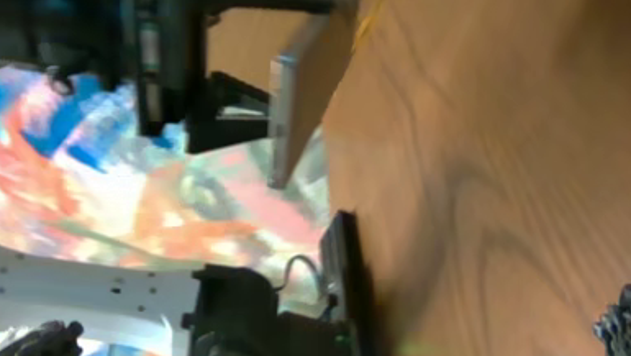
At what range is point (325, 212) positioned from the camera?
3.814 ft

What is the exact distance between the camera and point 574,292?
300 millimetres

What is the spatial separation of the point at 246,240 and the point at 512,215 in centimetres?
88.8

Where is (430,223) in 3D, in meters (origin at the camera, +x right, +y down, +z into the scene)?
(0.104, 0.041, 0.481)

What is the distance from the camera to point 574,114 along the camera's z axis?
0.34 metres

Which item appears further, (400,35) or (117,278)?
(400,35)

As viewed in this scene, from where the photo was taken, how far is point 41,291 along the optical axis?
429 millimetres

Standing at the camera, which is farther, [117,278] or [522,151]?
[117,278]

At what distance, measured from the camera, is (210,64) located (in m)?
0.93

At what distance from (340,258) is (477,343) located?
0.825ft

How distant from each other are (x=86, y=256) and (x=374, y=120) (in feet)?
2.69

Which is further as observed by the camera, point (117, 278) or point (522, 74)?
point (117, 278)

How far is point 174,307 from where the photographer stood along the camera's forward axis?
0.45 metres

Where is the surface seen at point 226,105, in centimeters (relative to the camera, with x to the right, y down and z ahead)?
(-5.5, -4.5, 33.2)

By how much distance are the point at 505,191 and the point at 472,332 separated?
0.339ft

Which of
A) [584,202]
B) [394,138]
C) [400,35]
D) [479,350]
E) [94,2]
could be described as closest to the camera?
[94,2]

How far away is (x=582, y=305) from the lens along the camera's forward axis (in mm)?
291

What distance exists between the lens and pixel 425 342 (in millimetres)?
428

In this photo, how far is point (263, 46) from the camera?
91.1 cm

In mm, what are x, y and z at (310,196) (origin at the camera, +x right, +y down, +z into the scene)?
(-9, 37, 1138)

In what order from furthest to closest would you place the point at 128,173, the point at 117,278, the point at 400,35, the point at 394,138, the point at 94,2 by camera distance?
the point at 128,173, the point at 400,35, the point at 394,138, the point at 117,278, the point at 94,2

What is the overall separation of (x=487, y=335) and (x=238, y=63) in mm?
692

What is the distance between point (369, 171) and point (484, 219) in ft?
0.89
